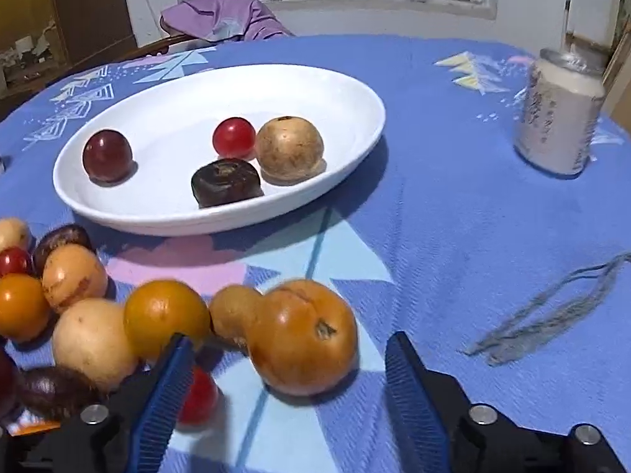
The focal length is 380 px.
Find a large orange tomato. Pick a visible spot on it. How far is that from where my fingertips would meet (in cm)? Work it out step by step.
Where the fingertips would meet: pixel (294, 348), depth: about 12.9 cm
Large orange tomato: pixel (304, 329), depth: about 13.2 cm
Ahead = object depth - fingertip depth = 13.2 - 12.9 = 0.3 cm
Right of the fingertips: about 0.4 cm
Down from the fingertips: about -0.6 cm
Distance = sqrt(ahead^2 + right^2 + down^2) = sqrt(0.3^2 + 0.4^2 + (-0.6)^2) = 0.8 cm
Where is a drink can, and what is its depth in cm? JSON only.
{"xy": [566, 92], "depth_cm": 20.1}
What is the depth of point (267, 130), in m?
0.232
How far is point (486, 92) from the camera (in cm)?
35.7
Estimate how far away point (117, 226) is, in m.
0.198
